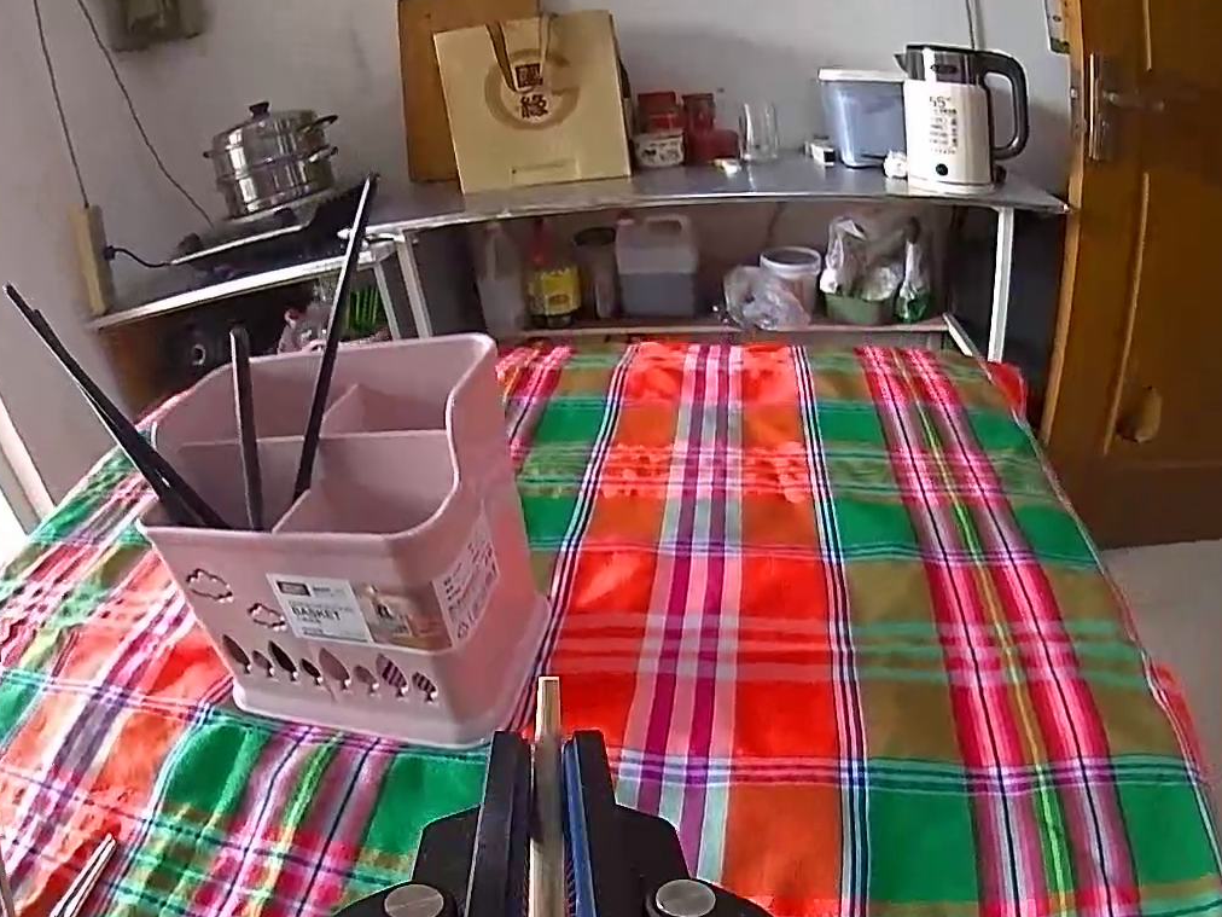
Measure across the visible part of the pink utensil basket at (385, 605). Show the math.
Physical size ≈ 17.7 cm
Edge pixels: (301, 354), (377, 735)
Size in the image = √((377 − 301)² + (735 − 354)²) = 389 px
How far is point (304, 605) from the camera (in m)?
0.28
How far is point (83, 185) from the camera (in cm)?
121.6
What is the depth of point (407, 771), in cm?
29.9
